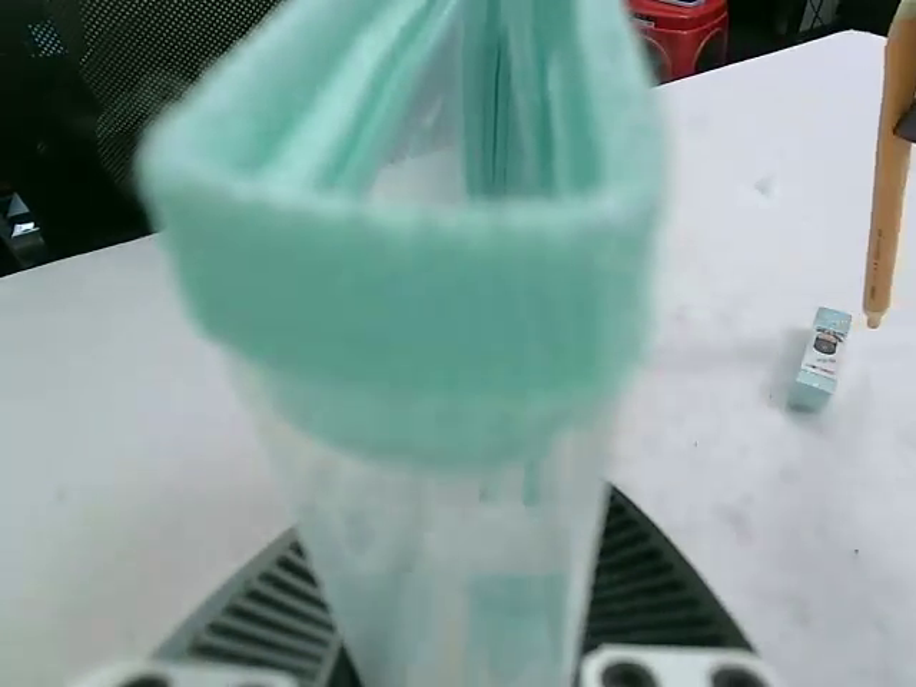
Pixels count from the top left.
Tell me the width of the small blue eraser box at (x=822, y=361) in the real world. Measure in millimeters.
15 mm.
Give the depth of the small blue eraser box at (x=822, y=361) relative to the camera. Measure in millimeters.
286 mm.
